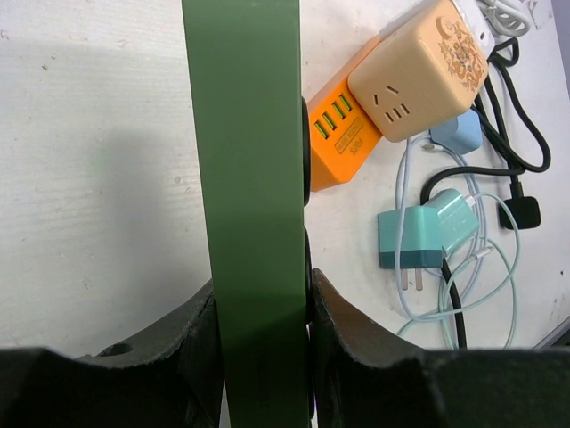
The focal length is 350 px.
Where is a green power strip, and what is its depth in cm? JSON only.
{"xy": [242, 42], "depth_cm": 8.4}
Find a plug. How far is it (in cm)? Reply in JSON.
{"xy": [460, 134], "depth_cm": 31.1}
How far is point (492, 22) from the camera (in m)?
0.403
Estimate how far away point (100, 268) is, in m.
0.165
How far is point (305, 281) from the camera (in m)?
0.104
